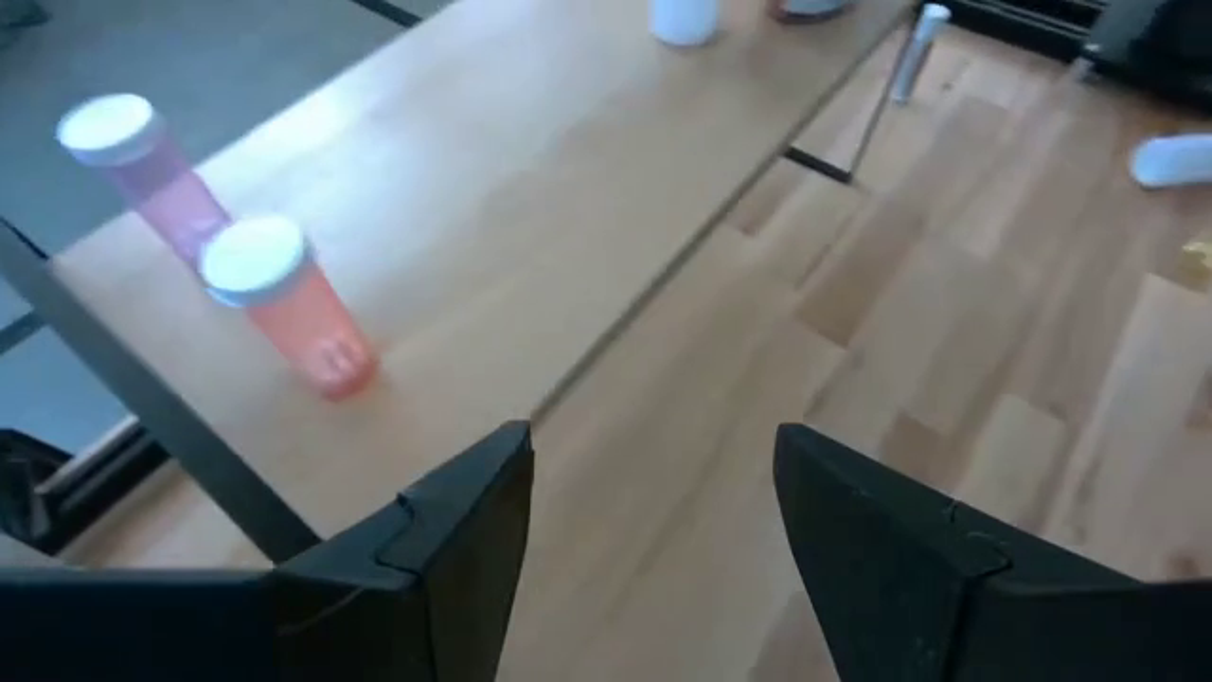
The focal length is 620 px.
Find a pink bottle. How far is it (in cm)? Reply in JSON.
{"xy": [258, 268], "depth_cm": 15.3}
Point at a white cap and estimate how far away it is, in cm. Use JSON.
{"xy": [110, 131], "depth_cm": 18.3}
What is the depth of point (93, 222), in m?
1.657
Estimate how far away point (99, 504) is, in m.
0.332
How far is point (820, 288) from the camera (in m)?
0.407
